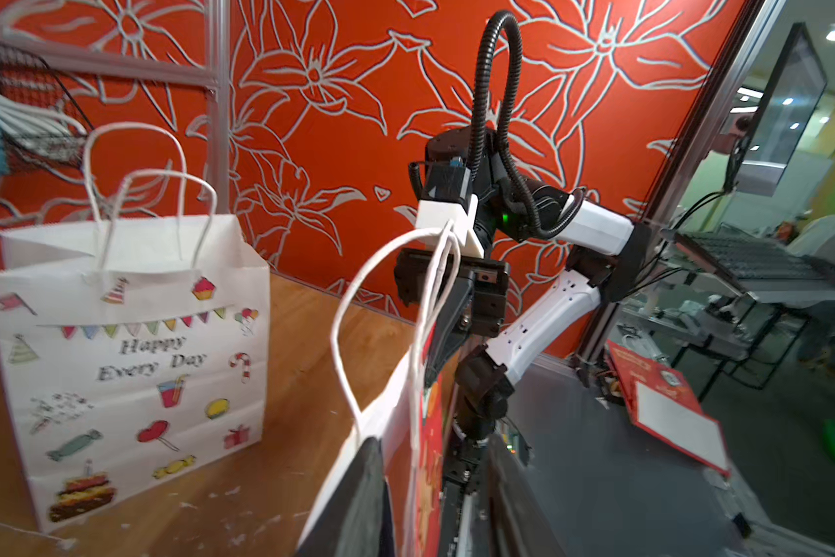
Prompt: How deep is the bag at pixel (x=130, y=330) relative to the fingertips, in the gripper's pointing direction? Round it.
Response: 20 centimeters

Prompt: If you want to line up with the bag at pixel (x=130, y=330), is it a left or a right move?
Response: Left

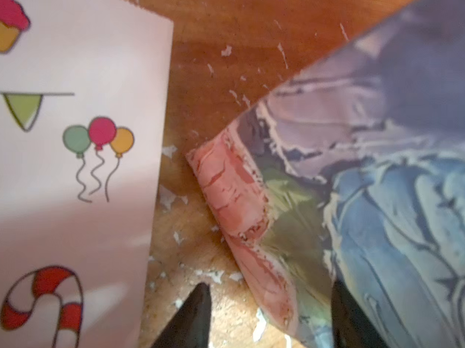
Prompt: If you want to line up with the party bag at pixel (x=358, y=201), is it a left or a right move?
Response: Right

